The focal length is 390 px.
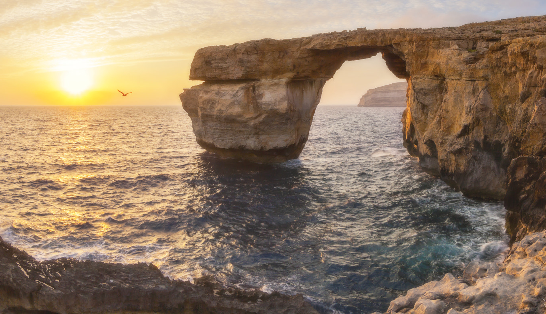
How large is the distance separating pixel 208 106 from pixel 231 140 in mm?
2849

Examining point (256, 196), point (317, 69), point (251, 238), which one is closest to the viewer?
point (251, 238)

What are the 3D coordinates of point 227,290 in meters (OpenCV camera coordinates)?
(-1.27, 3.87, 11.84)

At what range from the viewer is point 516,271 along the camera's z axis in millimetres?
5809

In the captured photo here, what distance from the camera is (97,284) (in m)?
12.7

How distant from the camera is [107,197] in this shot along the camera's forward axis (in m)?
22.1

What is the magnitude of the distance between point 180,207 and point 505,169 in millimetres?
15285

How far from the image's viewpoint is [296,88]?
2663cm

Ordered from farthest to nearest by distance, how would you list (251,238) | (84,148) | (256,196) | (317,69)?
(84,148)
(317,69)
(256,196)
(251,238)

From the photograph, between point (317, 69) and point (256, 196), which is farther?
point (317, 69)

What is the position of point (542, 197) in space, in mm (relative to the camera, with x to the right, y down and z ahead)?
(8214, 1233, 11206)

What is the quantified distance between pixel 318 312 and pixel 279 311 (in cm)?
103

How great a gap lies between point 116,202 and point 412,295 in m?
17.8

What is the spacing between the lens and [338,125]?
66237mm

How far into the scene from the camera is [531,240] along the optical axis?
22.2ft

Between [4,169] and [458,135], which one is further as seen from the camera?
[4,169]

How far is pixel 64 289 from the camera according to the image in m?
12.6

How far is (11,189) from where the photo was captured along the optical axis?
79.7ft

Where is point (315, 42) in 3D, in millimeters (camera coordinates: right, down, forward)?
(2678, -7142, 23643)

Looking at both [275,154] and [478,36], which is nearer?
[478,36]

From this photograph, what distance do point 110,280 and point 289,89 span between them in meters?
16.4

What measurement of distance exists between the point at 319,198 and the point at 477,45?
10.8m

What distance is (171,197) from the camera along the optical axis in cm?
2138
